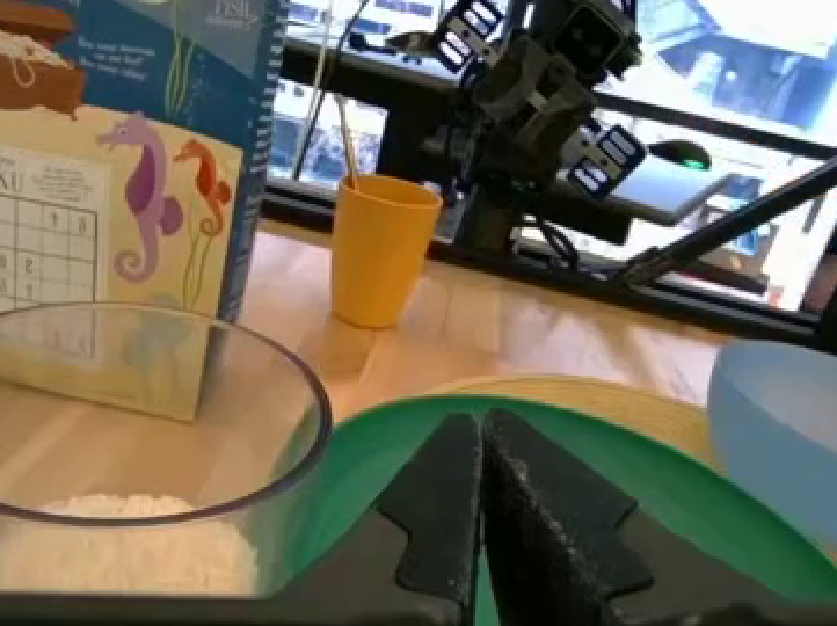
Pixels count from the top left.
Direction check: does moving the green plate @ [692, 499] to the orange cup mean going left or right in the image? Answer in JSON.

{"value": "left"}

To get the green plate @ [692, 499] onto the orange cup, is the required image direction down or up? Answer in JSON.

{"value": "up"}

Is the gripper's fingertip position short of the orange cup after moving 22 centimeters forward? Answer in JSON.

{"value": true}

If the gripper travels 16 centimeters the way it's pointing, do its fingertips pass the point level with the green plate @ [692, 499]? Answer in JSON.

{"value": false}

